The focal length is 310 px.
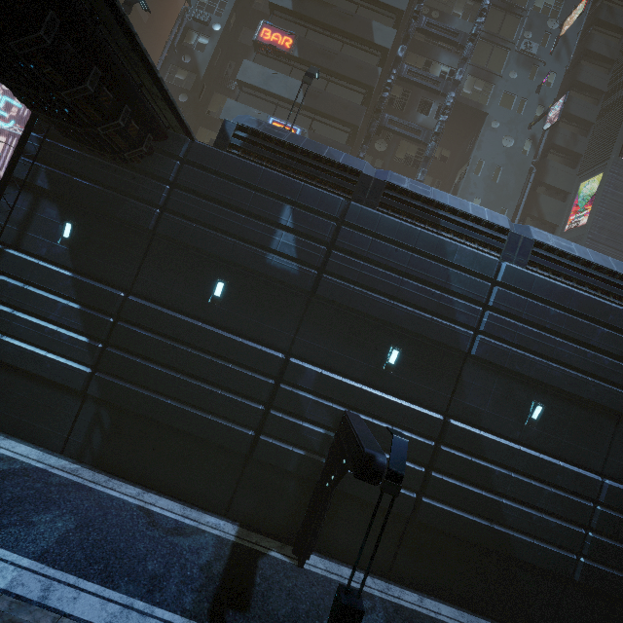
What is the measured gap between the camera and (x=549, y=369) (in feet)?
36.3

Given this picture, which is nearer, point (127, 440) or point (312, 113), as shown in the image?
point (127, 440)

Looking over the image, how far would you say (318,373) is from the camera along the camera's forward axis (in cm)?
1083

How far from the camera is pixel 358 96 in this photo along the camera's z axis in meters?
21.7

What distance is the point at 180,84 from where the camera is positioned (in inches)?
895

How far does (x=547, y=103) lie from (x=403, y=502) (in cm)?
3141

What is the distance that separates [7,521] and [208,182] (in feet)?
36.1

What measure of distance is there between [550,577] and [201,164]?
19.1 m

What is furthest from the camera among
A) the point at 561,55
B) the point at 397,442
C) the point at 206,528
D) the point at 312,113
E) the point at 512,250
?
the point at 561,55

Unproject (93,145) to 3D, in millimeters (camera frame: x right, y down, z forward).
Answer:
(-7224, -5511, 10344)

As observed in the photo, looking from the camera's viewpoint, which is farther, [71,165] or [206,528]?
[71,165]

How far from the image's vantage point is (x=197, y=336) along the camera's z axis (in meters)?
10.8

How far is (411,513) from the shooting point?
1095cm

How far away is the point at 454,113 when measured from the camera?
26.0 metres

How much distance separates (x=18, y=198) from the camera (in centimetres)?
1075

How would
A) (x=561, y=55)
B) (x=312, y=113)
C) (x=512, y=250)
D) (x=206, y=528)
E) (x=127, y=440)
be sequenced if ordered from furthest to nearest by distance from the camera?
1. (x=561, y=55)
2. (x=312, y=113)
3. (x=512, y=250)
4. (x=127, y=440)
5. (x=206, y=528)

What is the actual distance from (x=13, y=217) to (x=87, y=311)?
4343mm

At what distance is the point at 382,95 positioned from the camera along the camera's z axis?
22.2 meters

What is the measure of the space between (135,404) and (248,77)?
2191 centimetres

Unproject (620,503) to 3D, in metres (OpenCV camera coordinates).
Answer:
(10.83, 6.74, 10.91)

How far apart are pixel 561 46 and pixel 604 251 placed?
1724 centimetres

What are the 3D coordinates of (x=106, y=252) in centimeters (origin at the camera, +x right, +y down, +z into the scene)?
(-726, -209, 1104)

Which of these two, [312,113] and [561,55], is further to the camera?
[561,55]
